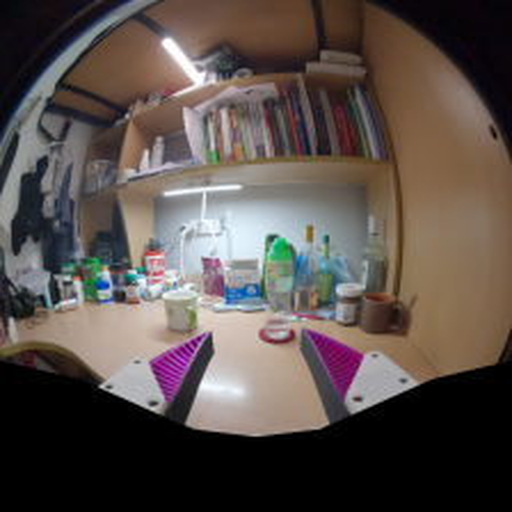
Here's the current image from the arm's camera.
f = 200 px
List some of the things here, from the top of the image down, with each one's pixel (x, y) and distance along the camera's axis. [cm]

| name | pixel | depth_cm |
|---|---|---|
| book | [302, 92] | 44.7 |
| book | [325, 101] | 45.9 |
| book | [268, 104] | 52.8 |
| book | [225, 117] | 54.2 |
| book | [254, 124] | 55.3 |
| book | [218, 131] | 56.3 |
| book | [323, 140] | 49.1 |
| book | [305, 149] | 50.2 |
| book | [238, 152] | 55.9 |
| glass bottle | [373, 259] | 53.0 |
| glass bottle | [305, 264] | 61.6 |
| glass bottle | [323, 275] | 62.6 |
| white mug | [179, 305] | 45.4 |
| brown mug | [380, 314] | 41.3 |

